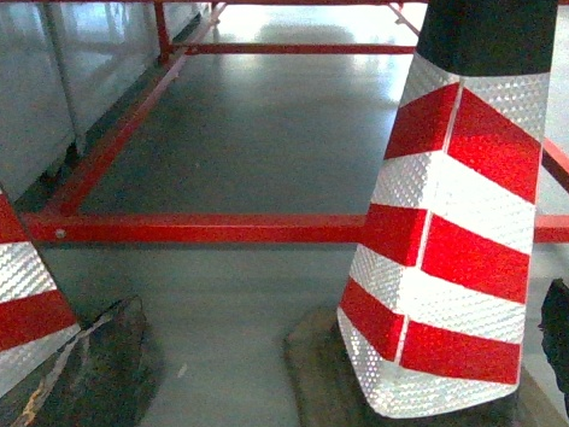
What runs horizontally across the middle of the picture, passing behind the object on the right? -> A red bar
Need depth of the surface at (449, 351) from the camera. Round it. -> 57 centimeters.
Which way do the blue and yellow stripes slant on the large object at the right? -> Its stripes are red and white, not blue and yellow
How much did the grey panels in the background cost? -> Can't tell from the photo
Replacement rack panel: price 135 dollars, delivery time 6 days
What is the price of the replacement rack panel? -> 135 dollars
